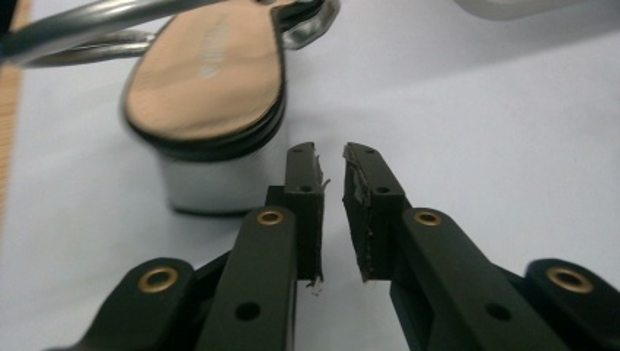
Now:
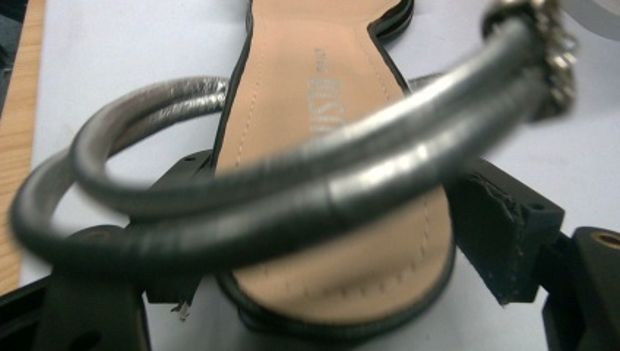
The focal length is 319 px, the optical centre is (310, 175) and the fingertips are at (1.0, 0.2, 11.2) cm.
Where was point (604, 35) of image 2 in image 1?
[482, 16]
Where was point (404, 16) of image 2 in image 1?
[315, 4]
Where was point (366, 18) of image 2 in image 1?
[276, 1]
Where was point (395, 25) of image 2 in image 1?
[304, 13]
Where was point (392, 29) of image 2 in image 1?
[301, 16]
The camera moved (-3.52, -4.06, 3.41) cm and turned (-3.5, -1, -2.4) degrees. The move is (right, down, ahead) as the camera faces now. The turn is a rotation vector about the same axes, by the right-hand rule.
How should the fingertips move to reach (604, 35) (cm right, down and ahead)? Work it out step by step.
Match in image 1: (482, 16)
Lens distortion: small
With the camera's turn undone = (482, 16) rotated by (3.5, 1, 2.4) degrees = (502, -3)
Disparity in x = 502 - 604 = -102 px
Pixels from centre = 502 - 310 = 192 px
Depth = (focal length × move right - pixels from centre × move ahead) / disparity = (319 × (-3.52) - 192 × 3.41) / (-102) = (-1122.88 - 654.72) / (-102) = -1777.6 / (-102) = 17.4 cm
Right of the camera ≈ 16.2 cm
Down from the camera ≈ -7.7 cm
Offset = (right, down, depth) - fingertips = (16.2, -7.7, 17.4) - (1.0, 0.2, 11.2) = (15.2, -7.9, 6.2) cm
Would closing now pinch that exact spot? no
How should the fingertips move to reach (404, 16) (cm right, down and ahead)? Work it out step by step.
Match in image 1: (315, 4)
Lens distortion: small
With the camera's turn undone = (315, 4) rotated by (3.5, 1, 2.4) degrees = (329, -22)
Disparity in x = 329 - 404 = -75 px
Pixels from centre = 329 - 310 = 19 px
Depth = (focal length × move right - pixels from centre × move ahead) / disparity = (319 × (-3.52) - 19 × 3.41) / (-75) = (-1122.88 - 64.79) / (-75) = -1187.67 / (-75) = 15.8 cm
Right of the camera = (x - centre x) × depth / focal length = (404 - 310) × 15.8 / 319 = 4.7 cm
Down from the camera = (y - centre y) × depth / focal length = (16 - 175) × 15.8 / 319 = -7.9 cm
Offset = (right, down, depth) - fingertips = (4.7, -7.9, 15.8) - (1.0, 0.2, 11.2) = (3.7, -8.1, 4.6) cm
Would closing now pinch that exact spot? no
